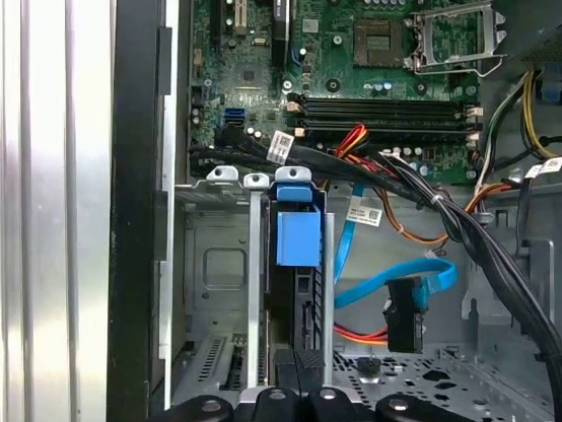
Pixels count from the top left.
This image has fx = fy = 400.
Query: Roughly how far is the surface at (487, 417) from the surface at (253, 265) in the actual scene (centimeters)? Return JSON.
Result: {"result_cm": 17.7}
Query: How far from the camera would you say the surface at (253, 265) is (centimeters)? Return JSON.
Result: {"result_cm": 19.7}
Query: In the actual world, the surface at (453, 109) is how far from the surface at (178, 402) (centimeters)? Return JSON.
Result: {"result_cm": 30.1}
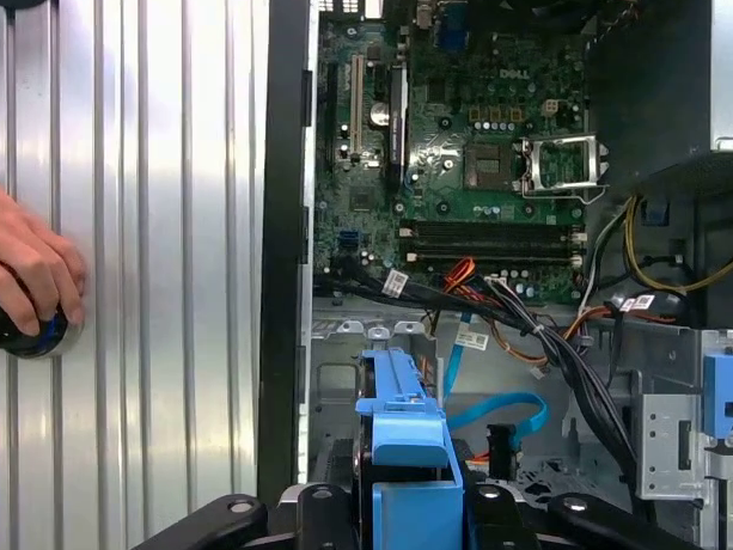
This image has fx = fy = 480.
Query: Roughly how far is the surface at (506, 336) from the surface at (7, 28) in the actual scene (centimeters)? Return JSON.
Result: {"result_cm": 53.6}
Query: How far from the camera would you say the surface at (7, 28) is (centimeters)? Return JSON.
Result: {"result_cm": 43.4}
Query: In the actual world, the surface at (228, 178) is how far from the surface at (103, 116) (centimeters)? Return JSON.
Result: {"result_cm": 12.7}
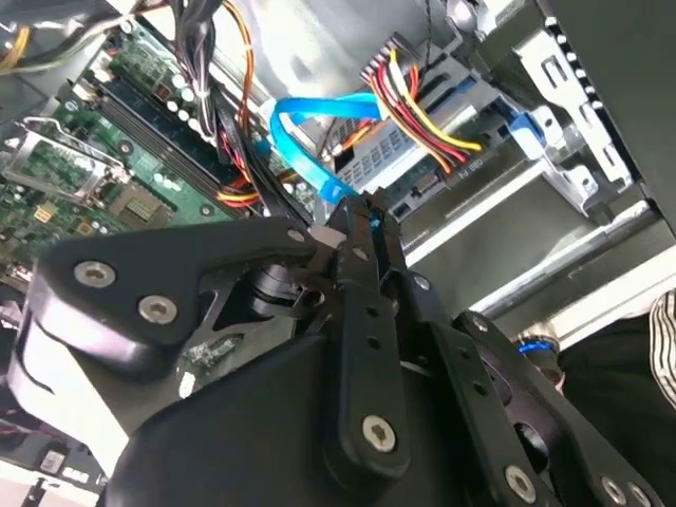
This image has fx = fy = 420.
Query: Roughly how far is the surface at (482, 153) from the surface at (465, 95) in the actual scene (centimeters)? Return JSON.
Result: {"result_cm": 3.7}
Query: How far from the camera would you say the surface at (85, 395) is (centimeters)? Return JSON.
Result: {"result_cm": 6.3}
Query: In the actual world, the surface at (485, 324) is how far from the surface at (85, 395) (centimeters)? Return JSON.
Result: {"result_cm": 9.8}
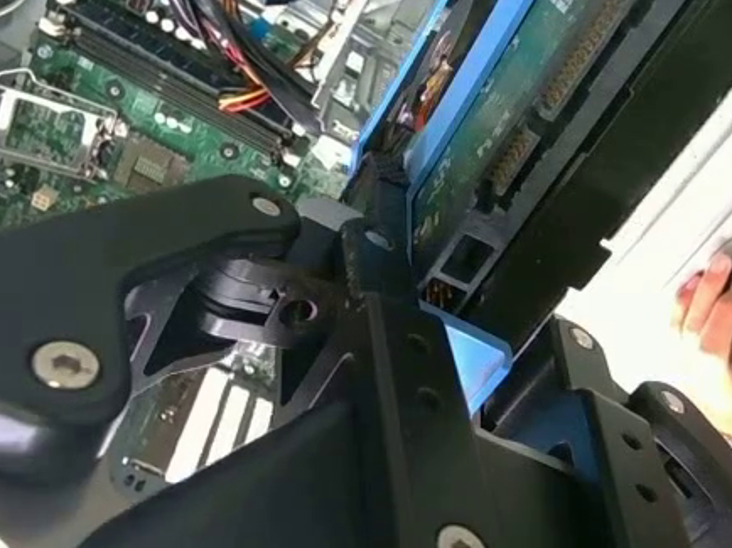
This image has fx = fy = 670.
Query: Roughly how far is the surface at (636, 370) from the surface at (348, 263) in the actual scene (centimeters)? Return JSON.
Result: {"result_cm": 46.2}
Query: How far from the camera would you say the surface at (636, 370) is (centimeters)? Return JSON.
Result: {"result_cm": 51.4}
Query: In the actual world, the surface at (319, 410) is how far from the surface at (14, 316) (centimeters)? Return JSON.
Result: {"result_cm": 3.5}
